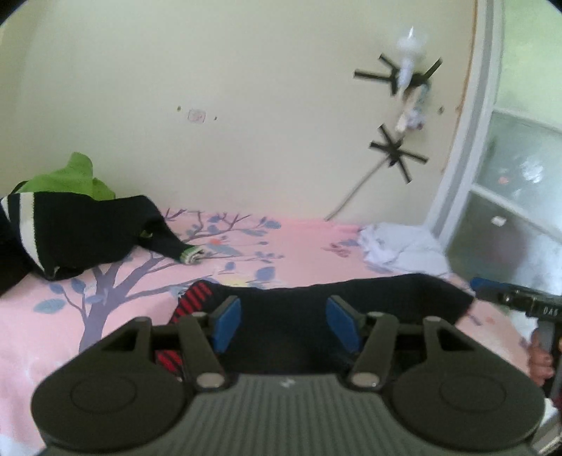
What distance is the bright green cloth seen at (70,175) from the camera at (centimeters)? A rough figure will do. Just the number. 29
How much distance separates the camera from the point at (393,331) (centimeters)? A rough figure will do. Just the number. 8
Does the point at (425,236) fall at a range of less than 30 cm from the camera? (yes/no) No
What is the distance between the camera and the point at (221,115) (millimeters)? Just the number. 456
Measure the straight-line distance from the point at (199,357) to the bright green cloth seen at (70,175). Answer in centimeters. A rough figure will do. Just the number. 40
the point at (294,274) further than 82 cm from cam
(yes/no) No
